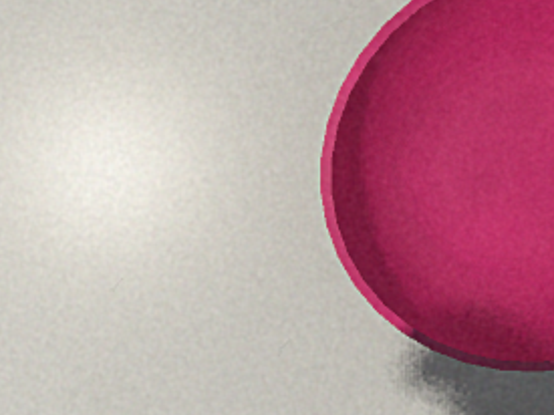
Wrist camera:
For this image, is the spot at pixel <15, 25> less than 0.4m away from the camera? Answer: yes
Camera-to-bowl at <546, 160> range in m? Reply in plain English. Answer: Its depth is about 0.227m.
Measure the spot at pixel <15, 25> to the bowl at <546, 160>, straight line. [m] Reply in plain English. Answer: Best guess: 0.177m.
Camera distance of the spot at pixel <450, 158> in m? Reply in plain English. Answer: It's about 0.230m away.
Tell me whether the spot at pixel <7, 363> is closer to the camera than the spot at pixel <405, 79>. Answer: no
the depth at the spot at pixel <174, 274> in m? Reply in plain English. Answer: 0.251m from the camera.
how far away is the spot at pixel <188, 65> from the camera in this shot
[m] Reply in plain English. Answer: Roughly 0.239m.
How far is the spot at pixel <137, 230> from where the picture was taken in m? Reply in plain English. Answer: Roughly 0.250m from the viewpoint.
